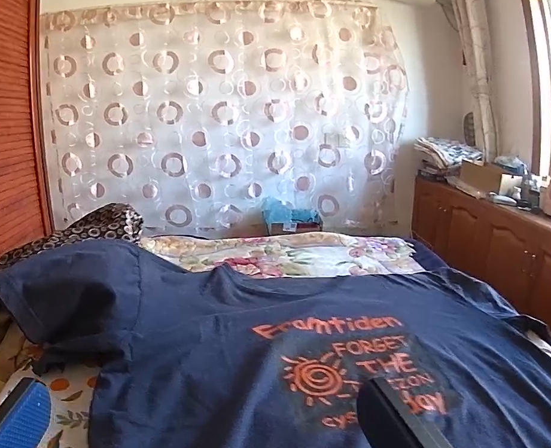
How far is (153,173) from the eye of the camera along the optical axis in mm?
2054

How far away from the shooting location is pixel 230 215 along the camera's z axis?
2190 mm

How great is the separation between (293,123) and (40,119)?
140.0 centimetres

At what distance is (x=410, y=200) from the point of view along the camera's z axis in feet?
7.642

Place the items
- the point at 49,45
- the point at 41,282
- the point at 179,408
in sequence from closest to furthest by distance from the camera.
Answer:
the point at 179,408 < the point at 41,282 < the point at 49,45

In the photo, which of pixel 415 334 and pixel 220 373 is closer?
pixel 220 373

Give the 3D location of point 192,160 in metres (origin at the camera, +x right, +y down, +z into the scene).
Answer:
(-0.462, -0.374, 2.076)

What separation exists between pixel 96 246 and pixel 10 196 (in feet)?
2.650

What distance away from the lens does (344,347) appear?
38.4 centimetres

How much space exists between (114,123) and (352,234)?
1563 millimetres

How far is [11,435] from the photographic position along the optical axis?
0.064 meters

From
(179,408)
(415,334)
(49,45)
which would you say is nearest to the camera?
(179,408)

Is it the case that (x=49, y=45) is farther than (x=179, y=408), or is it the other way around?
(x=49, y=45)

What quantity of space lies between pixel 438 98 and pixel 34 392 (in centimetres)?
259.7

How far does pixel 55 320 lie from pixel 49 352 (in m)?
0.033

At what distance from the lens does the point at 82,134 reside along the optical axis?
1.914 meters

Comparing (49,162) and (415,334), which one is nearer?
(415,334)

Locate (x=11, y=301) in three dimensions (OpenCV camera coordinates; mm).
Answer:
(-254, 69, 286)

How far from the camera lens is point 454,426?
10.55 inches

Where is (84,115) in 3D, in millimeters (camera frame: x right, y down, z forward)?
(-1063, -672, 1883)

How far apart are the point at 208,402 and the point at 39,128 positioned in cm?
120.6

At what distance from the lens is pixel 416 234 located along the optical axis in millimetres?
2320

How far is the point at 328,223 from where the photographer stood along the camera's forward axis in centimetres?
227.2
